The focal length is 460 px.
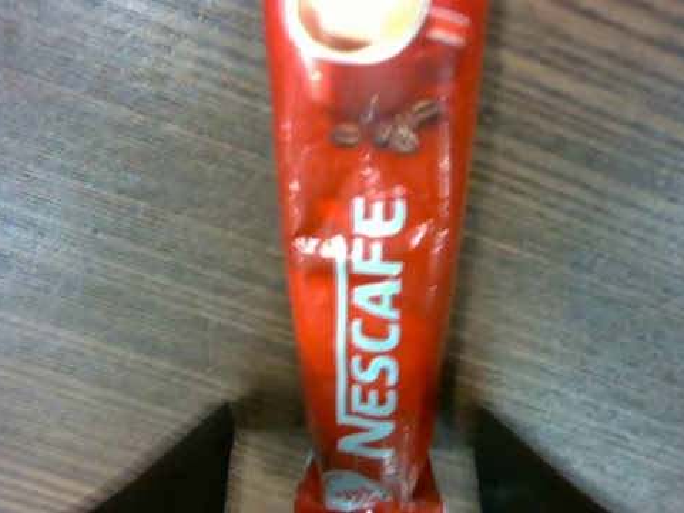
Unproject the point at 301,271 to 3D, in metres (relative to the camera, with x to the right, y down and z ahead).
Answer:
(-0.006, 0.002, 0.068)

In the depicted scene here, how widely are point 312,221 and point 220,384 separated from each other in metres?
0.050

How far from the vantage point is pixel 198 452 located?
7.4 cm

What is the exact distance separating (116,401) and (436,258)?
79mm

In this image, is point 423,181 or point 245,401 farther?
point 245,401

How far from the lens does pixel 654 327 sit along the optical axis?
0.270 feet

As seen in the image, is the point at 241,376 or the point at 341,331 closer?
the point at 341,331

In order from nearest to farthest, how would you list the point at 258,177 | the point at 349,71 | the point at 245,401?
the point at 349,71
the point at 258,177
the point at 245,401

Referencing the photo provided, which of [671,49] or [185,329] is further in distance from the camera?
[185,329]

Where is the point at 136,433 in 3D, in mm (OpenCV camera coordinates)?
(-47, 40, 106)

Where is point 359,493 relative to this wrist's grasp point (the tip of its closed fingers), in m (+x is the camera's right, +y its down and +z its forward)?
(0.001, 0.008, -0.011)

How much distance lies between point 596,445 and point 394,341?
5.8 centimetres

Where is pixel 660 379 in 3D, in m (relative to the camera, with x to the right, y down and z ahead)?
(0.061, 0.024, 0.087)

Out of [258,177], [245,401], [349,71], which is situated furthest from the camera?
[245,401]

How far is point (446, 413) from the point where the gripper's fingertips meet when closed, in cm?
2.0

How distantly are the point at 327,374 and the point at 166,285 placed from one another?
36mm

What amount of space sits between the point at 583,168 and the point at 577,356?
0.120 ft

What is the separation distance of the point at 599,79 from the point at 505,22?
0.016 m

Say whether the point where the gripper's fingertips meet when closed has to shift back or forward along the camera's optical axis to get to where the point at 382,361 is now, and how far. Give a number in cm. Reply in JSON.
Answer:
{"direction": "back", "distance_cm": 2.3}

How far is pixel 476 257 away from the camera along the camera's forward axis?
0.080 metres

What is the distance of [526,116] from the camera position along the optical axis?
6.9cm

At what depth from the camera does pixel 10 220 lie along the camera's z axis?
0.086 meters

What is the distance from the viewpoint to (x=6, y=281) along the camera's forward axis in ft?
0.300

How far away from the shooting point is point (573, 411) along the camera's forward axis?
9.2 cm

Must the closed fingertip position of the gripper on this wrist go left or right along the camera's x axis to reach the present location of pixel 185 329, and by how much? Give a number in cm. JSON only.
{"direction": "left", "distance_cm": 3.3}

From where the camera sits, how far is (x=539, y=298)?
82 mm

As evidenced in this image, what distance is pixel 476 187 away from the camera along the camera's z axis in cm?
7.5
